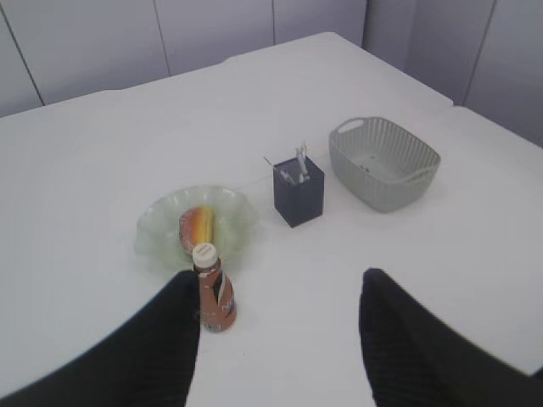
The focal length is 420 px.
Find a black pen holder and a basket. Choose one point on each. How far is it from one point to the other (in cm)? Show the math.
Black pen holder: pixel (299, 199), depth ~ 75.3 cm
Basket: pixel (387, 167), depth ~ 91.8 cm
Difference in the image plane ~ 21.5 cm
Depth difference = 91.8 - 75.3 = 16.5 cm
Straight-line distance = sqrt(difference in the image plane**2 + depth difference**2) = sqrt(21.5**2 + 16.5**2) = 27.1 cm
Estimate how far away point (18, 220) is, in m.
0.851
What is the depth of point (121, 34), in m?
1.248
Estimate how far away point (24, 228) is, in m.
0.834
